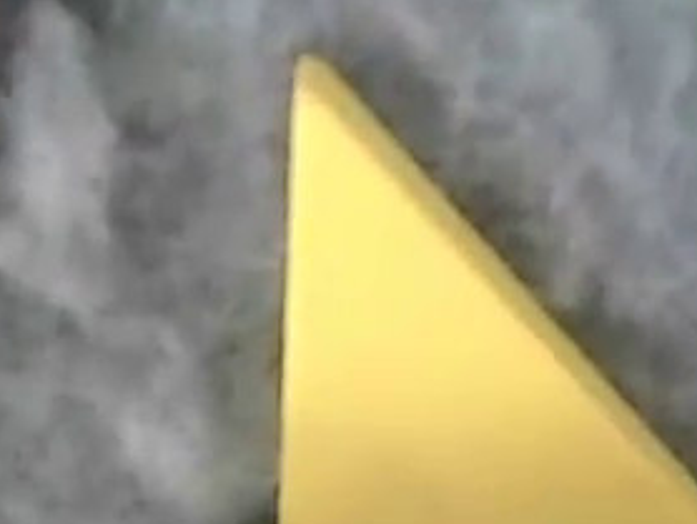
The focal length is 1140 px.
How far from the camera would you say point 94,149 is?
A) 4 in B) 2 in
A
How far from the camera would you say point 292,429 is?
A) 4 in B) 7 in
A
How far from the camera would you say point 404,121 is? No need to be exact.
4 in.
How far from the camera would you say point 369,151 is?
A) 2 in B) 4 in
B
